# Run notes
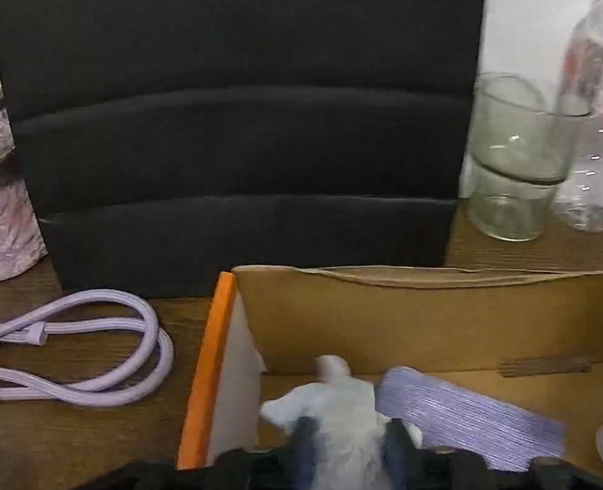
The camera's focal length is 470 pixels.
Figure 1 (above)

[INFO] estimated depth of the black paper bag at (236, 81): 8.8 inches.
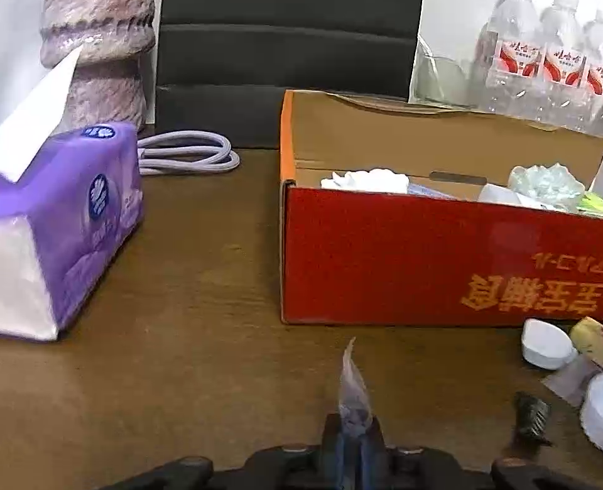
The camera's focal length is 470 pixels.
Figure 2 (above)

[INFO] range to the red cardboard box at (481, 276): 8.3 inches.
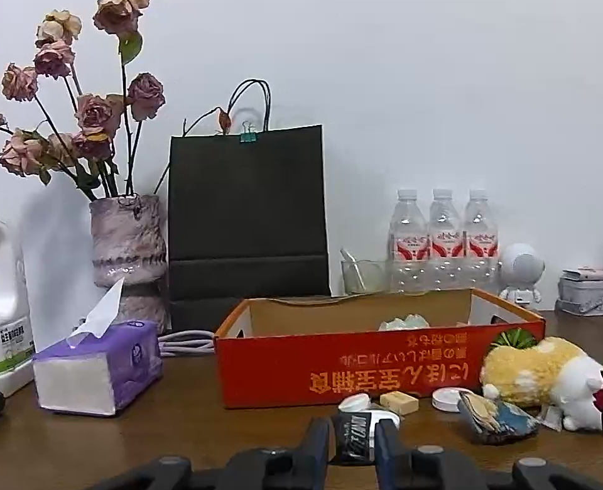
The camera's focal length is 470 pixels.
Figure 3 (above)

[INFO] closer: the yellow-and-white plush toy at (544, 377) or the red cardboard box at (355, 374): The yellow-and-white plush toy.
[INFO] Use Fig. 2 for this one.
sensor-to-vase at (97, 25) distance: 16.4 inches.
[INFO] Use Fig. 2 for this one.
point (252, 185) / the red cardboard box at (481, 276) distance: 8.8 inches.
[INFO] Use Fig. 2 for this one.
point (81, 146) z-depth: 9.2 inches.
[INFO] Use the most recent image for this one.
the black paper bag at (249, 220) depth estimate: 28.8 inches.
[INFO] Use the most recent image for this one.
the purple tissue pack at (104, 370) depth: 16.4 inches.
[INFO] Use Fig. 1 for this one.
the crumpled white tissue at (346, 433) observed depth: 4.9 inches.
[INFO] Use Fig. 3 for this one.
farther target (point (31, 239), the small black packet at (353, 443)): Point (31, 239).
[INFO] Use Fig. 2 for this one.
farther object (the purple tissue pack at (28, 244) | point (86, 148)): Point (86, 148).
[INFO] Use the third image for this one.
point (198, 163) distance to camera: 29.0 inches.
